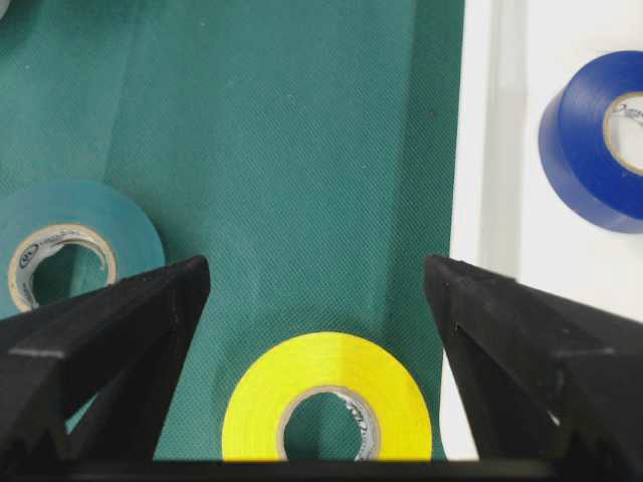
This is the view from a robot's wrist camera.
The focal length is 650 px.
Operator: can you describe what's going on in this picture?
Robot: a gripper with two dark fingers is held over a green surface where a yellow roll of tape and a teal one are lying. on the right there's a white tray or box-like thing with a blue roll of tape on it. part of something dark is also peeking in at the top left corner.
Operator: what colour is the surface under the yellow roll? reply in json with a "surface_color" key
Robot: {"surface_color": "dark green"}
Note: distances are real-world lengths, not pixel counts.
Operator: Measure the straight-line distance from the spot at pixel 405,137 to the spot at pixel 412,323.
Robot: 8 cm.
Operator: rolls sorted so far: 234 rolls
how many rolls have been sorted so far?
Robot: 234 rolls
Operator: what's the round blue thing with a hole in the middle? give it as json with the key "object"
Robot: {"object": "roll of tape"}
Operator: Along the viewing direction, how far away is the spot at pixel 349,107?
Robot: 27 cm.
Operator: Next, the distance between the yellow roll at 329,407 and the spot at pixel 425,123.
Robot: 12 cm.
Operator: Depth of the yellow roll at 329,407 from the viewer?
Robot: 25 cm.
